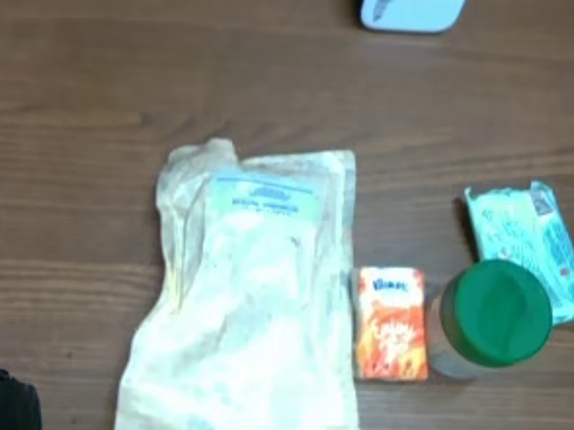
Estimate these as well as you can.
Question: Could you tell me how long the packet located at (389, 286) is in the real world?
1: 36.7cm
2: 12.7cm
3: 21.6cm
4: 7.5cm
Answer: 4

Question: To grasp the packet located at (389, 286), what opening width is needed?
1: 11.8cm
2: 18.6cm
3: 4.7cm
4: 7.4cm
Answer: 3

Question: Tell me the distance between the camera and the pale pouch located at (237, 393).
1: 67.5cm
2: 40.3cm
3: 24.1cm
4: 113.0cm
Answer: 2

